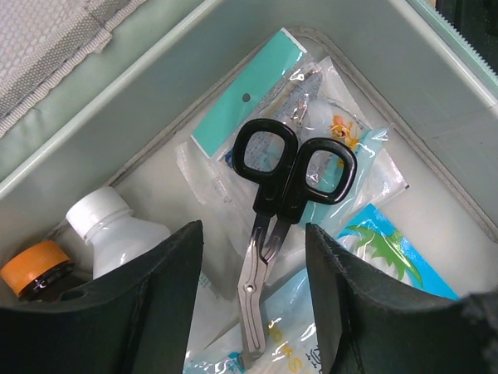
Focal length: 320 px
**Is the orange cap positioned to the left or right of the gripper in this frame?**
left

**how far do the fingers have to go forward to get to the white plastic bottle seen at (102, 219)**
0.6 in

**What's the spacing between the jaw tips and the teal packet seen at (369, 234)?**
3.1 in

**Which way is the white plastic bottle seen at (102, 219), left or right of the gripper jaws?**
left

